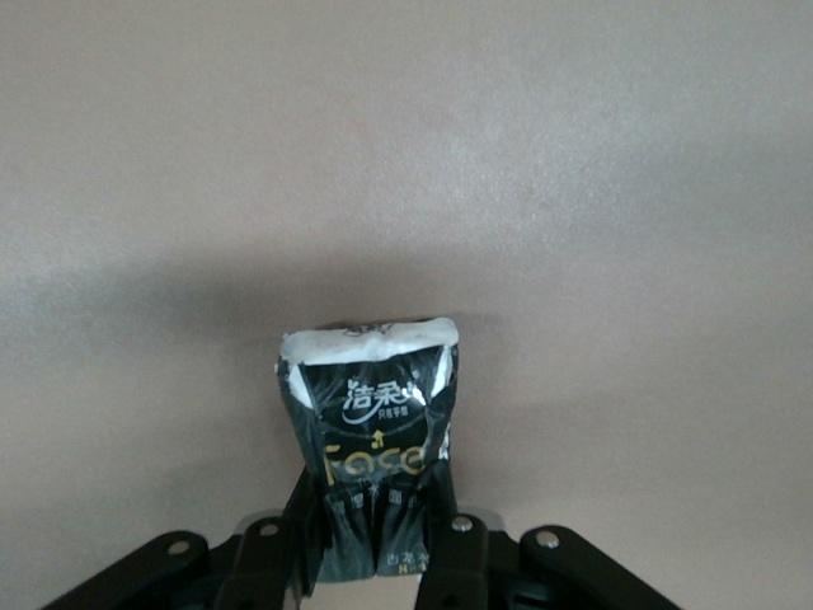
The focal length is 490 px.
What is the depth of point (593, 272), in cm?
15.9
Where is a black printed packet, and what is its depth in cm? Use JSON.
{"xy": [369, 390], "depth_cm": 12.7}
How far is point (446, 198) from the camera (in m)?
0.15
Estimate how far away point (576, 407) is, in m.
0.16
